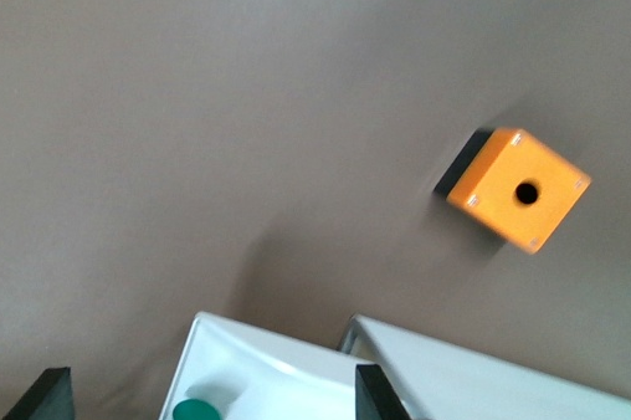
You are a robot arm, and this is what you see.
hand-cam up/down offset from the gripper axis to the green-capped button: Down by 121 mm.
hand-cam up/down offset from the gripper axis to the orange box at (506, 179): Up by 50 mm.
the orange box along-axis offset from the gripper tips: 221 mm.
